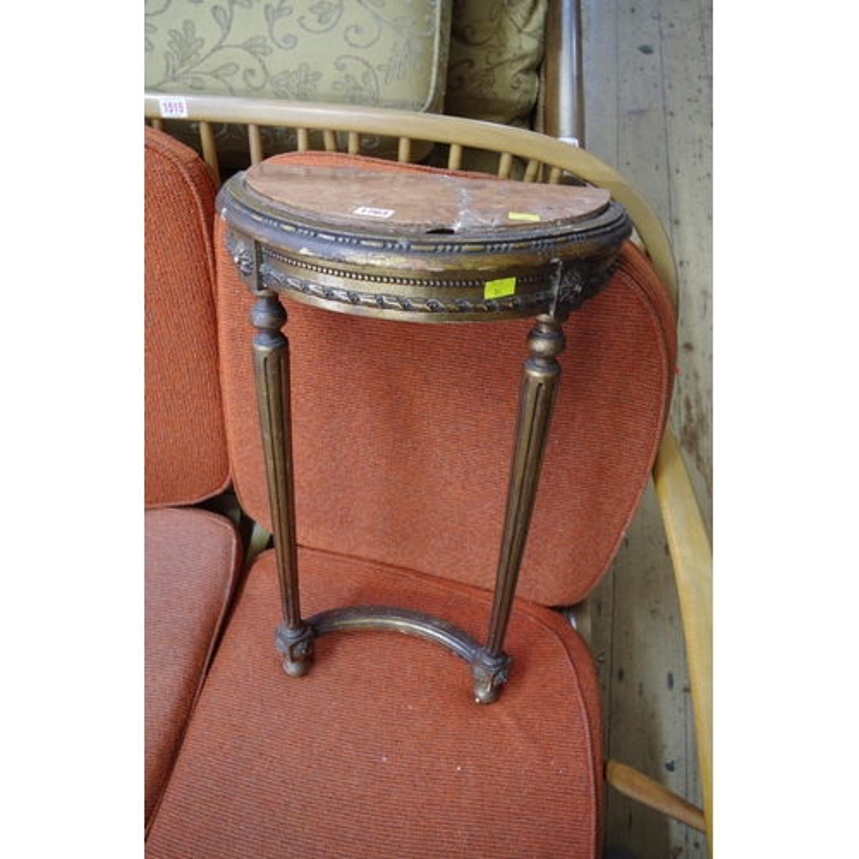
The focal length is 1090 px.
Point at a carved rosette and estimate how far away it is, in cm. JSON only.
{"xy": [241, 255], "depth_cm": 100.7}
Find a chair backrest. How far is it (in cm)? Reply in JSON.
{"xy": [457, 428], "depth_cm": 126.6}
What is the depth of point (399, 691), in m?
1.272
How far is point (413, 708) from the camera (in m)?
1.257
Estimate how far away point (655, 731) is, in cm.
167.1
